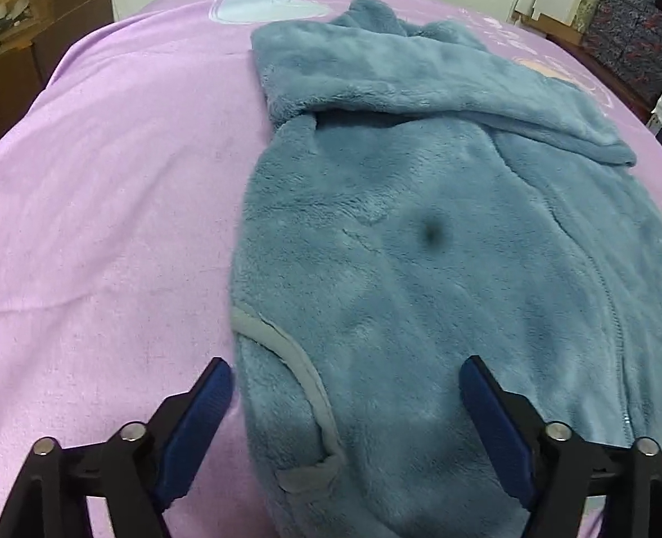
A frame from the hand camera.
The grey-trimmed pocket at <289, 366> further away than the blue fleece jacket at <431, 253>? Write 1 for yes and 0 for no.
0

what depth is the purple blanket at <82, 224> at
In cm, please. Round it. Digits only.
14

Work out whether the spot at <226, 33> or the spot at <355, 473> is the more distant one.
spot at <226, 33>

